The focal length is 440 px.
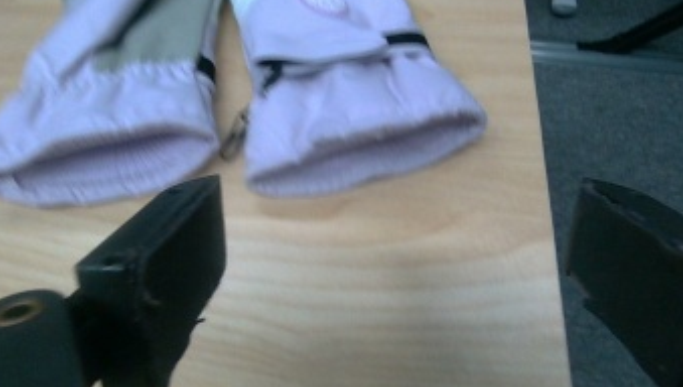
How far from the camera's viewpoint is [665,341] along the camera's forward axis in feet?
0.220

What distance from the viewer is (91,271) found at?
62mm

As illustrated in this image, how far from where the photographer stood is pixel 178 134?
20.8cm

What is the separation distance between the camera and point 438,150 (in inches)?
8.42

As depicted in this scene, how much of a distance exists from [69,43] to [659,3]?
1.623 metres

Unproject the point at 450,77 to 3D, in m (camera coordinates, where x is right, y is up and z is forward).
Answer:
(0.053, 0.057, 0.211)

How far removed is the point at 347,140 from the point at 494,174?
0.078m

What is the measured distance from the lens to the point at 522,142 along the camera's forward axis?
0.740ft

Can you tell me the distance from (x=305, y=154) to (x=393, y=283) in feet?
0.219

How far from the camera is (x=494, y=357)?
165 millimetres

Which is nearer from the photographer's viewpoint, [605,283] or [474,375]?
[605,283]

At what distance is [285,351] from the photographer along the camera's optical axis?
0.567ft

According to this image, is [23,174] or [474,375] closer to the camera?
[474,375]

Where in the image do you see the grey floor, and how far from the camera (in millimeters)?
(651, 121), 1023 millimeters

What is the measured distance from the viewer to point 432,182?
215mm

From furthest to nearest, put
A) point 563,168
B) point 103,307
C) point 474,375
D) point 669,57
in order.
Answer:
point 669,57, point 563,168, point 474,375, point 103,307

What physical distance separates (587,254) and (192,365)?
5.82 inches

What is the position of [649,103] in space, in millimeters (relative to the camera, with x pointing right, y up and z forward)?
(767, 223, 1056)
